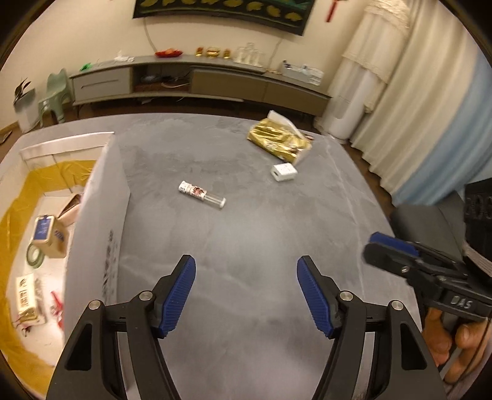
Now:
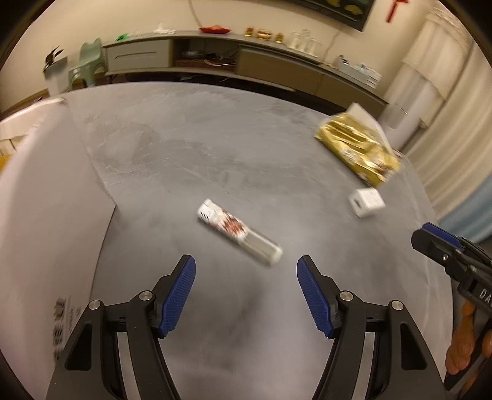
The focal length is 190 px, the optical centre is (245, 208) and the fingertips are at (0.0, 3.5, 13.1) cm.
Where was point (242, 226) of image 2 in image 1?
[203, 191]
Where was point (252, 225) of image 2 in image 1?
[208, 190]
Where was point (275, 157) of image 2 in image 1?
[219, 155]
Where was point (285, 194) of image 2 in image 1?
[226, 174]
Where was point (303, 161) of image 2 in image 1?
[238, 155]
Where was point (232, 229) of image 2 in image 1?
[197, 192]
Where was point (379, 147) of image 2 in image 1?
[292, 136]
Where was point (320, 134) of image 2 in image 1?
[250, 136]
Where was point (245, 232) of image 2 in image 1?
[204, 193]
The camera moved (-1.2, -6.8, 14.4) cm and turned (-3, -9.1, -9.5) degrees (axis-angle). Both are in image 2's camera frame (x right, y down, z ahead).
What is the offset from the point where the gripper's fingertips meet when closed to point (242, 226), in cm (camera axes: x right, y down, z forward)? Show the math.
In image 1: (203, 191)
Lens distortion: small
With the camera's turn undone = (203, 191) rotated by (3, 9.1, 9.5) degrees = (238, 177)
Shift in y = 177 - 226 = -49 px
Pixels from centre = 177 - 208 = -31 px
Depth = (focal length × move down - pixels from centre × move ahead) / shift = (190 × (-6.8) - (-31) × 14.4) / (-49) = (-1292 - (-446.4)) / (-49) = -845.6 / (-49) = 17.3 cm
Right of the camera = (x - centre x) × depth / focal length = (242 - 245) × 17.3 / 190 = -0.3 cm
Down from the camera = (y - centre y) × depth / focal length = (226 - 208) × 17.3 / 190 = 1.6 cm
Offset = (right, down, depth) - fingertips = (-0.3, 1.6, 17.3) - (0.0, 3.5, 13.1) = (-0.3, -1.9, 4.2) cm
Between the fingers? no
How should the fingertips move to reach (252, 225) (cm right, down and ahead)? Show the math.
In image 1: (208, 190)
Lens distortion: small
With the camera's turn undone = (208, 190) rotated by (3, 9.1, 9.5) degrees = (243, 177)
Shift in y = 177 - 225 = -48 px
Pixels from centre = 177 - 208 = -31 px
Depth = (focal length × move down - pixels from centre × move ahead) / shift = (190 × (-6.8) - (-31) × 14.4) / (-48) = (-1292 - (-446.4)) / (-48) = -845.6 / (-48) = 17.6 cm
Right of the camera = (x - centre x) × depth / focal length = (252 - 245) × 17.6 / 190 = 0.6 cm
Down from the camera = (y - centre y) × depth / focal length = (225 - 208) × 17.6 / 190 = 1.6 cm
Offset = (right, down, depth) - fingertips = (0.6, 1.6, 17.6) - (0.0, 3.5, 13.1) = (0.6, -1.9, 4.5) cm
Between the fingers? no
